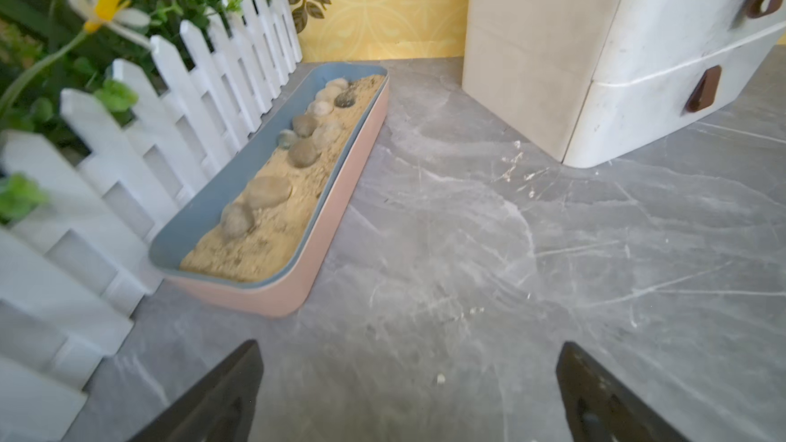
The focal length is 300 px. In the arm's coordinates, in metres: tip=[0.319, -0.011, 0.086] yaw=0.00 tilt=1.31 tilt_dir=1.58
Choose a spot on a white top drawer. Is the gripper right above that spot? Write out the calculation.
White top drawer: at (679, 17)
Spot straight below the gripper: (409, 428)
Error right in the image ≈ 0.193 m
Error up in the image ≈ 0.194 m
Image right, in the arm's axes = (cos(yaw), sin(yaw)) = (cos(0.00), sin(0.00)) = (1.000, 0.000)
Image up, in the arm's axes = (-sin(yaw), cos(yaw)) = (0.000, 1.000)
Move = error right · image right + error up · image up = 0.193 · (1.000, 0.000) + 0.194 · (0.000, 1.000) = (0.193, 0.194) m
New position = tip + move = (0.319, -0.011) + (0.193, 0.194) = (0.512, 0.183) m
Distance to move = √(0.193² + 0.194²) = 0.274 m
Lined up (within 0.02 m)? 0.274 ≥ 0.02, so no
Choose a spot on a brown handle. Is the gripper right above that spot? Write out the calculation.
Brown handle: at (701, 100)
Spot straight below the gripper: (409, 428)
Error right in the image ≈ 0.272 m
Error up in the image ≈ 0.220 m
Image right, in the arm's axes = (cos(yaw), sin(yaw)) = (cos(0.00), sin(0.00)) = (1.000, 0.000)
Image up, in the arm's axes = (-sin(yaw), cos(yaw)) = (0.000, 1.000)
Move = error right · image right + error up · image up = 0.272 · (1.000, 0.000) + 0.220 · (0.000, 1.000) = (0.272, 0.220) m
New position = tip + move = (0.319, -0.011) + (0.272, 0.220) = (0.591, 0.209) m
Distance to move = √(0.272² + 0.220²) = 0.350 m
Lined up (within 0.02 m)? 0.350 ≥ 0.02, so no
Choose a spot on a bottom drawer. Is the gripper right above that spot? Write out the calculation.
Bottom drawer: at (638, 111)
Spot straight below the gripper: (409, 428)
Error right in the image ≈ 0.196 m
Error up in the image ≈ 0.194 m
Image right, in the arm's axes = (cos(yaw), sin(yaw)) = (cos(0.00), sin(0.00)) = (1.000, 0.000)
Image up, in the arm's axes = (-sin(yaw), cos(yaw)) = (0.000, 1.000)
Move = error right · image right + error up · image up = 0.196 · (1.000, 0.000) + 0.194 · (0.000, 1.000) = (0.196, 0.194) m
New position = tip + move = (0.319, -0.011) + (0.196, 0.194) = (0.515, 0.183) m
Distance to move = √(0.196² + 0.194²) = 0.276 m
Lined up (within 0.02 m)? 0.276 ≥ 0.02, so no
